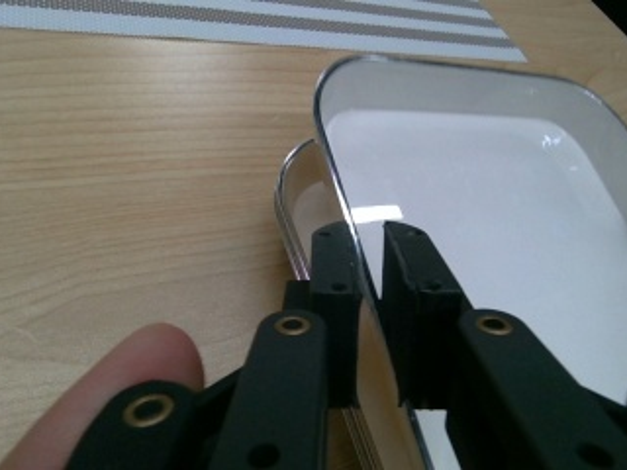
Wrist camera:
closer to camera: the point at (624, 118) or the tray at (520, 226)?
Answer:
That's the tray at (520, 226).
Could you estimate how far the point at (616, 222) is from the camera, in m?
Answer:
The depth is 0.177m.
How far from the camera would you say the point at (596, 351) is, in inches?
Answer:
Its depth is about 5.9in.
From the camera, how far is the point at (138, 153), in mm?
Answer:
I'd say 160mm.
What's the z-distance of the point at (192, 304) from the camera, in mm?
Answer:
Its depth is about 137mm.
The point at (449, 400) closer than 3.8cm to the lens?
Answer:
no
